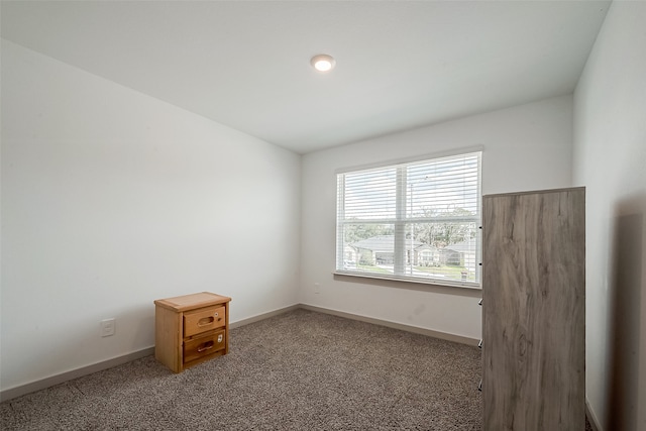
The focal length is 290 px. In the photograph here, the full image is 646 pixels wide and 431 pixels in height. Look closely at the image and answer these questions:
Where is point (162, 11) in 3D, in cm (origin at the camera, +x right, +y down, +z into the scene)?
(-98, -124, 174)

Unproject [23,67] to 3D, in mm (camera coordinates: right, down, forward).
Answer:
(-2186, -1084, 2096)

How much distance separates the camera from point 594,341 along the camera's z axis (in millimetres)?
1911

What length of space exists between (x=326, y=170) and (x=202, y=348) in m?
2.86

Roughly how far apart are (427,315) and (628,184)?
2.35m

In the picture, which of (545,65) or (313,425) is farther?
(545,65)

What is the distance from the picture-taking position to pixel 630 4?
1391 mm

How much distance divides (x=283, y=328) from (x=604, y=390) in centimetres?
288

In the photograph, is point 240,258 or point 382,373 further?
point 240,258

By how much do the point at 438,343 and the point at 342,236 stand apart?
6.07ft

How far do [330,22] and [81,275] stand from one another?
2.71 metres

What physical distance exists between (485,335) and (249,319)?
289 centimetres

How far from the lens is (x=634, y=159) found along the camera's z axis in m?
1.38

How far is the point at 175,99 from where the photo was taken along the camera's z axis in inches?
113

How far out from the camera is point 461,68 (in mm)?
2279

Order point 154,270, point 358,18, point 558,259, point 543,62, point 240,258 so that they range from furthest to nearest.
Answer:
point 240,258 > point 154,270 > point 543,62 > point 358,18 > point 558,259

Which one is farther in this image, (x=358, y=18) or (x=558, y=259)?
(x=358, y=18)

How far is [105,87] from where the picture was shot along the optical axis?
2.51 meters

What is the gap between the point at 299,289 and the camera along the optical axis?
4.59 m

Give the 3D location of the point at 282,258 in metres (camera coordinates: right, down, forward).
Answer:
(-0.62, 0.65, 4.33)

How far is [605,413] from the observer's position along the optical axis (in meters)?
1.64

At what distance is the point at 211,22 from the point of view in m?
1.83

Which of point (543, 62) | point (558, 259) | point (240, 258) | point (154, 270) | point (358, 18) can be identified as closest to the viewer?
point (558, 259)
